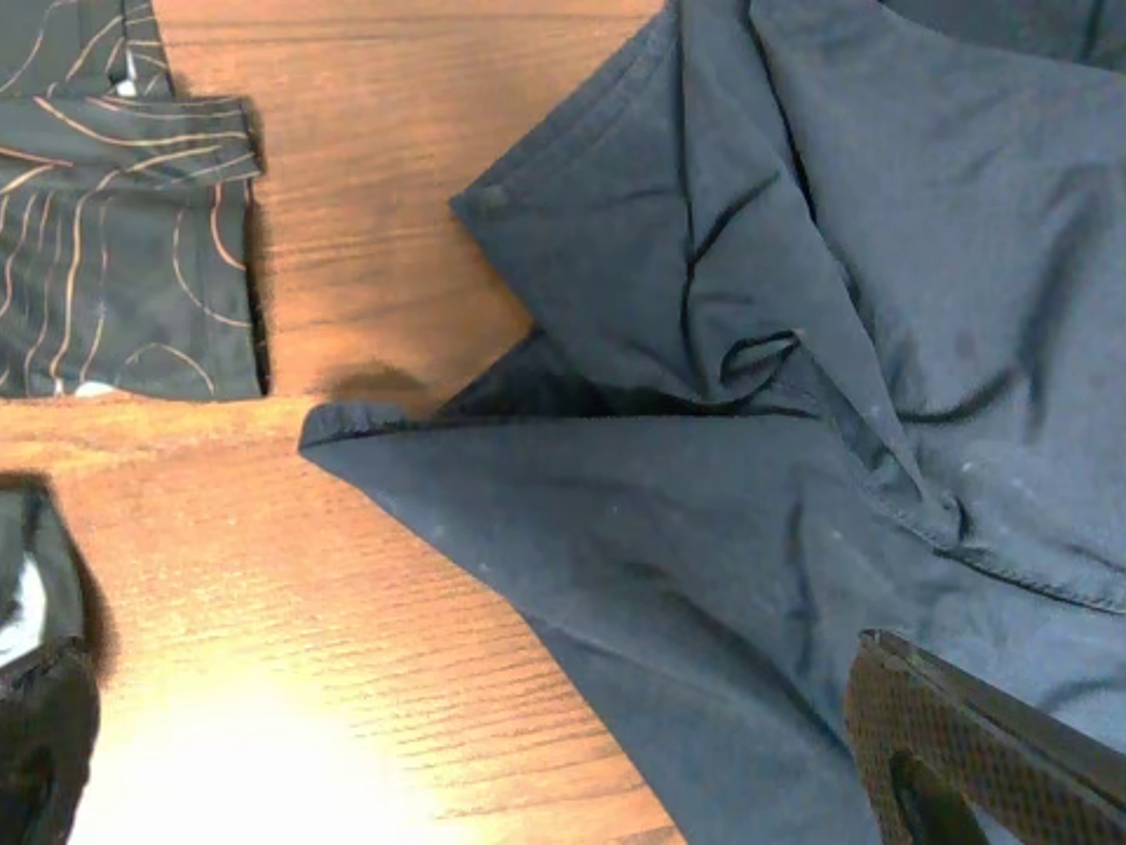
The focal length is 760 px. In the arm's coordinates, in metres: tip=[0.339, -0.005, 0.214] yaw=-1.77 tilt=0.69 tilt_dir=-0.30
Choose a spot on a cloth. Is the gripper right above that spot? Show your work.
Cloth: pixel (843, 421)
Going straight down, the gripper lands at: (417, 644)
Gap right in the image ≈ 0.175 m
Gap up in the image ≈ 0.092 m
Image right, in the arm's axes = (cos(yaw), sin(yaw)) = (cos(-1.77), sin(-1.77)) = (-0.198, -0.980)
Image up, in the arm's axes = (-sin(yaw), cos(yaw)) = (0.980, -0.198)
Move = gap right × image right + gap up × image up = 0.175 × (-0.198, -0.980) + 0.092 × (0.980, -0.198) = (0.056, -0.190) m
Target = tip + move = (0.339, -0.005) + (0.056, -0.190) = (0.395, -0.195) m
Distance to move = √(0.056² + (-0.190)²) = 0.198 m
Lined up (within 0.02 m)? 0.198 ≥ 0.02, so no
